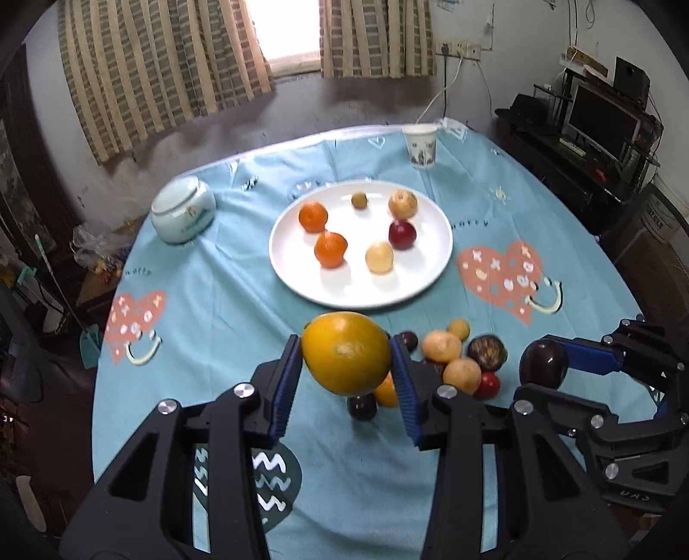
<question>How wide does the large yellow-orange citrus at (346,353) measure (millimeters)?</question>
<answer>It's about 37 mm across.</answer>
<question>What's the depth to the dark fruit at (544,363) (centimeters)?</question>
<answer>The camera is 9.5 cm from the dark fruit at (544,363).</answer>
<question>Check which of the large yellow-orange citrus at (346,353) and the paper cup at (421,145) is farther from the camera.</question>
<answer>It would be the paper cup.</answer>
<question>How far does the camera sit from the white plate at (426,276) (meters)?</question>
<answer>Close to 0.316 m.</answer>
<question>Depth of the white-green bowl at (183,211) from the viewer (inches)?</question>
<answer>I'd estimate 15.4 in.</answer>
